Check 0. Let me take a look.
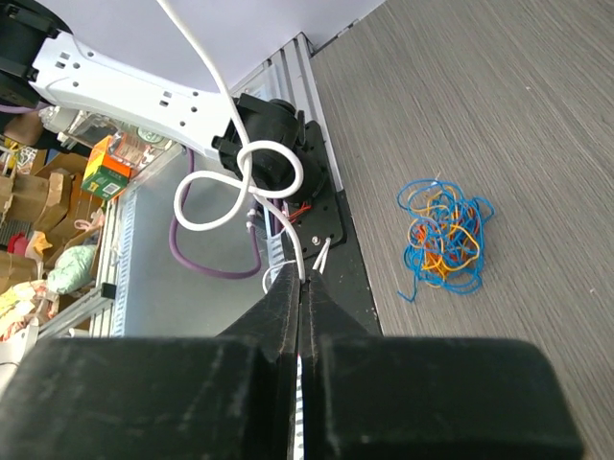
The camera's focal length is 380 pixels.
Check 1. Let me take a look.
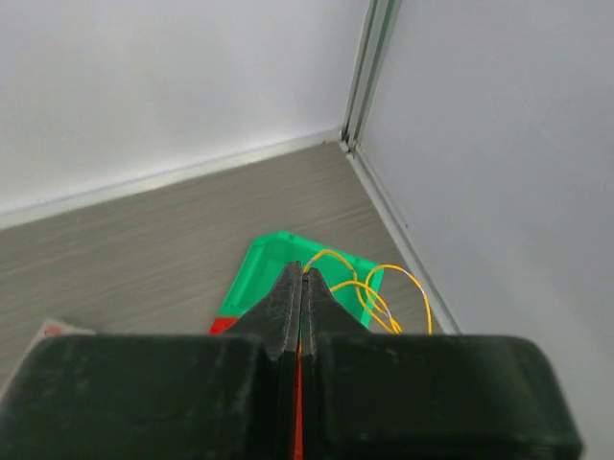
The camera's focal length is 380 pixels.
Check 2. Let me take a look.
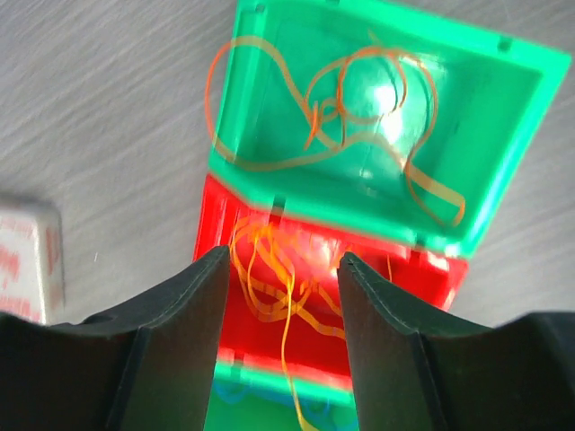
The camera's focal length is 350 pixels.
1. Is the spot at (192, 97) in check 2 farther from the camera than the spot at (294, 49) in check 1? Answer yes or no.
no
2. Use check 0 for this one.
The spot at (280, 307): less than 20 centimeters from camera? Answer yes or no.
yes
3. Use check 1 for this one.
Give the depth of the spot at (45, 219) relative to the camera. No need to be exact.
55 centimeters
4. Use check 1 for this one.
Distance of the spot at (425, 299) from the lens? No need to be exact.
52 centimeters
